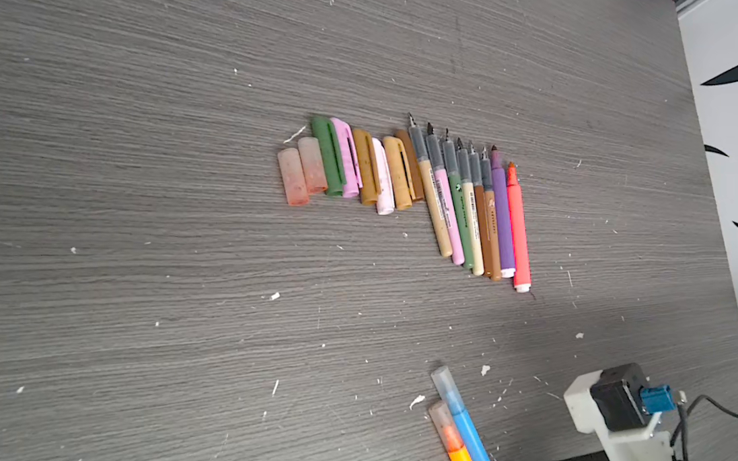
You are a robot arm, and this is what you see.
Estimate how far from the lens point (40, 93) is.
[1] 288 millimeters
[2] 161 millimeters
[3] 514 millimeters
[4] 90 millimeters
[1] 288 millimeters
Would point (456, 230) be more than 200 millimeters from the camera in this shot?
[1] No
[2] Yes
[2] Yes
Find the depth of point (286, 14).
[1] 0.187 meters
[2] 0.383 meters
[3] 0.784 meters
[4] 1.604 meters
[2] 0.383 meters
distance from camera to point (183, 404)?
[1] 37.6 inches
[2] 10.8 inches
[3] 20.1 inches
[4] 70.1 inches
[2] 10.8 inches
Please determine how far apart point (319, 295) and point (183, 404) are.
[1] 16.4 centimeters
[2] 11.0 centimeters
[2] 11.0 centimeters
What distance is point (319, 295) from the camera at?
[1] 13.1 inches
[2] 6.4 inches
[1] 13.1 inches
